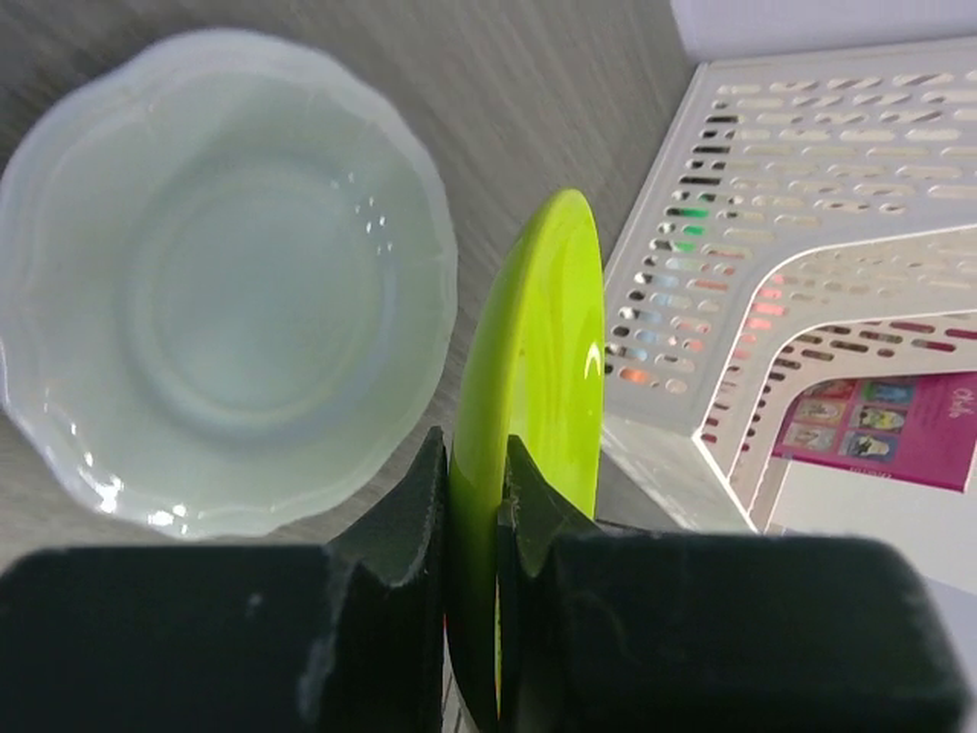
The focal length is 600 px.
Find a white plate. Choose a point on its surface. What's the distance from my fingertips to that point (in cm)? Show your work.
Where the fingertips would meet: pixel (476, 443), depth ≈ 14.9 cm
White plate: pixel (229, 298), depth ≈ 18.9 cm
Ahead = object depth - fingertip depth = 18.9 - 14.9 = 4.0 cm
Right of the fingertips ≈ -7.9 cm
Down from the fingertips ≈ -4.1 cm
Distance = √(ahead² + right² + down²) = √(4.0² + (-7.9)² + (-4.1)²) = 9.8 cm
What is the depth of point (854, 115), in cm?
33.0
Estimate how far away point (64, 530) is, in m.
0.167
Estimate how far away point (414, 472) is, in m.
0.114
